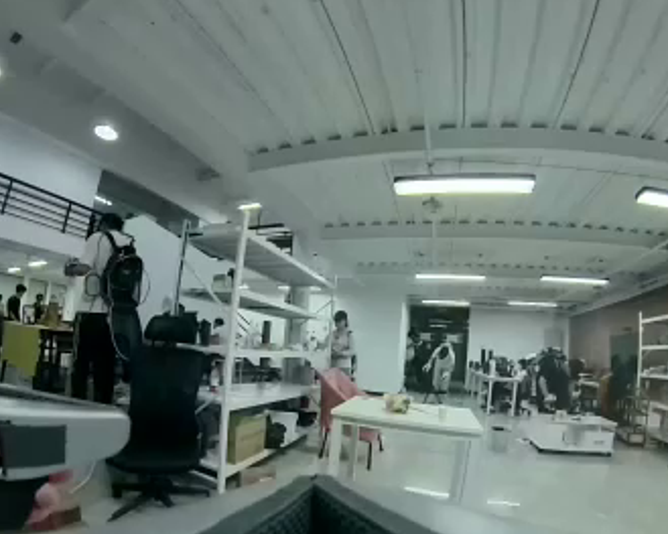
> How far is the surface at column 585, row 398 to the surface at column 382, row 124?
The distance is about 4.34m.
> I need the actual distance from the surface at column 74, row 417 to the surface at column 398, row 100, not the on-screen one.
I'd say 2.58m.
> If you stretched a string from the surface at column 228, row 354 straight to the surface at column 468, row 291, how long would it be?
Best guess: 4.66m.
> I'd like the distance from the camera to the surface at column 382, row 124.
I'd estimate 2.52m.
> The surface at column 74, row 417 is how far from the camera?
0.10m or so.
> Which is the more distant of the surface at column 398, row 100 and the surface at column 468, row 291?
The more distant is the surface at column 468, row 291.
